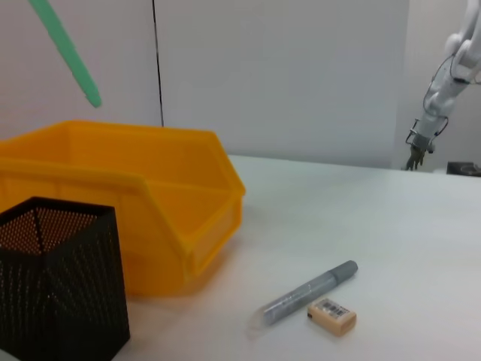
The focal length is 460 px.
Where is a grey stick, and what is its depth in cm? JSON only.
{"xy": [309, 289], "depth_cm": 39.9}
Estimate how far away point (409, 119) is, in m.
2.388
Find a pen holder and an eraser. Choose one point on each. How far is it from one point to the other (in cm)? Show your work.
Pen holder: pixel (55, 286), depth: about 27.3 cm
Eraser: pixel (332, 315), depth: about 36.4 cm
Gap across the image: about 18.8 cm
Depth gap = 36.4 - 27.3 = 9.1 cm
Distance = sqrt(gap across the image^2 + depth gap^2) = sqrt(18.8^2 + 9.1^2) = 20.9 cm
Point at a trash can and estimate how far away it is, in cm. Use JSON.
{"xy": [134, 218], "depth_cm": 37.3}
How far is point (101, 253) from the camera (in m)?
0.310
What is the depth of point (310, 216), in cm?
56.4
